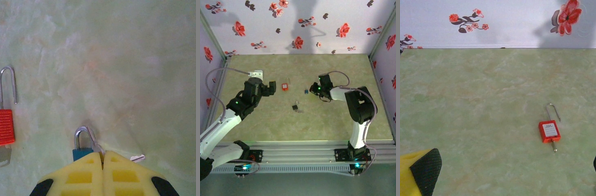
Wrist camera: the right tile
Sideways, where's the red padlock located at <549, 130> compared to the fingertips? Around 6.8 cm to the right.
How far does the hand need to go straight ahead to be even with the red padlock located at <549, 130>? 21.1 cm.
